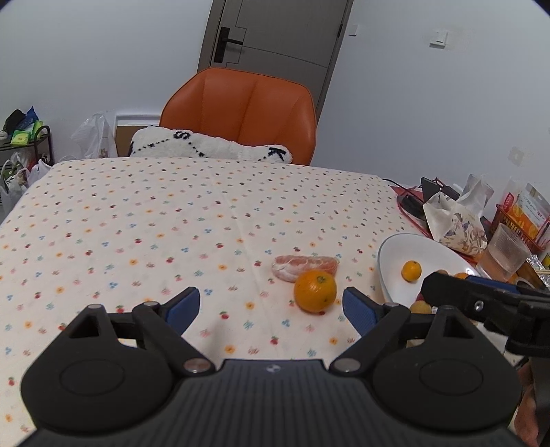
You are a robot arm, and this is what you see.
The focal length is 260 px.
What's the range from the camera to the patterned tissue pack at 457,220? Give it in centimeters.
34.6
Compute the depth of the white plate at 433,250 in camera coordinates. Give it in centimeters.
30.8
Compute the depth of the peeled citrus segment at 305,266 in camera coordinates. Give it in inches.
9.6
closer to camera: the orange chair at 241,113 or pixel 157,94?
orange chair at 241,113
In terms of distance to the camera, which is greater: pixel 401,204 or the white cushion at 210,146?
white cushion at 210,146
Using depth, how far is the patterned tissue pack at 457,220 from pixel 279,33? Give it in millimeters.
1549
